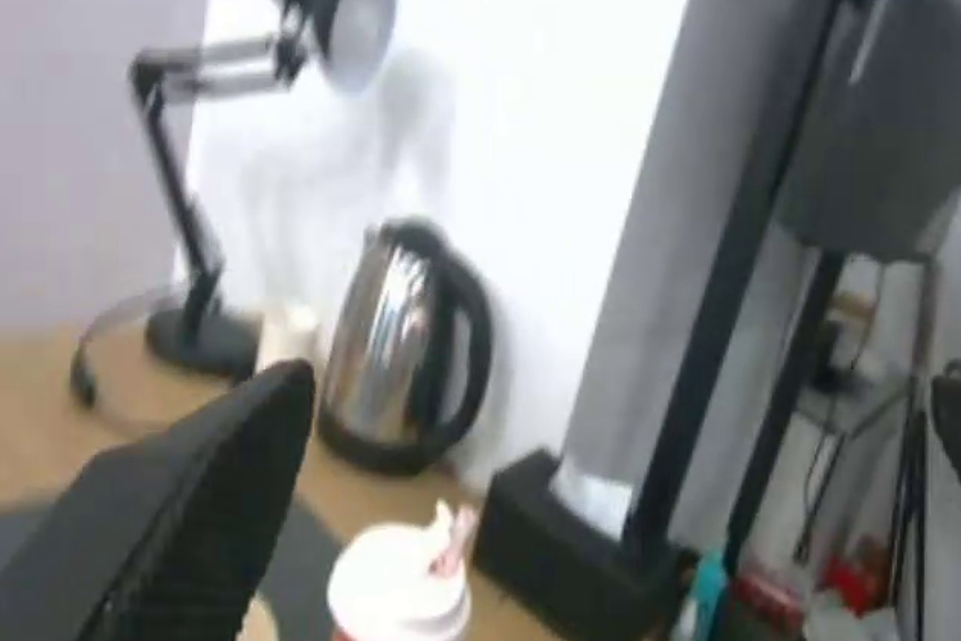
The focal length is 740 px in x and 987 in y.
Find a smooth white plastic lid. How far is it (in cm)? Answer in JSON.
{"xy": [403, 612], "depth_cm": 43.9}
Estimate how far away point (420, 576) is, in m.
0.460
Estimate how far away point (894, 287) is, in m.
2.653
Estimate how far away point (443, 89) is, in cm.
100.8
